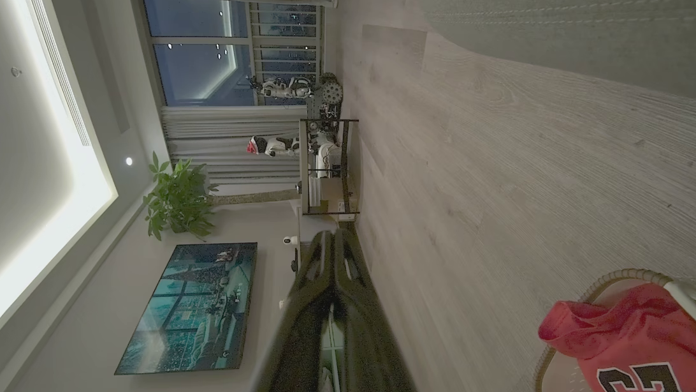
Prompt: Assess if point (399, 235) is at a larger distance from the camera than point (92, 355). Yes or no?
Response: no

Prompt: What's the camera depth reading for point (0, 46)? Round it.
Response: around 215 cm

Prompt: Compute the depth of point (653, 23) in camera coordinates. Round it.
Response: around 18 cm

Prompt: Distance of point (88, 331) relative to point (41, 2)? Round it.
Response: around 257 cm

Prompt: What is the direct line distance between point (97, 22) and point (92, 355)? Round it.
Response: around 315 cm

Prompt: Point (653, 23) is how far from point (399, 235)? Round it.
Response: around 147 cm

Prompt: Camera distance of point (41, 2)? Round it.
Response: around 228 cm

